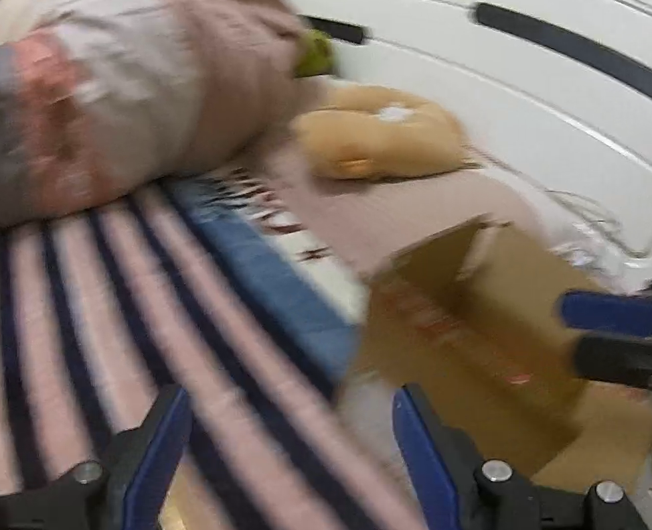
- camera distance difference pixel (188, 453) vs pixel (449, 412) (millimetres): 55
- pixel (453, 163) observed depth (millimetres): 642
- pixel (139, 200)/pixel (434, 19) closer to camera: pixel (139, 200)
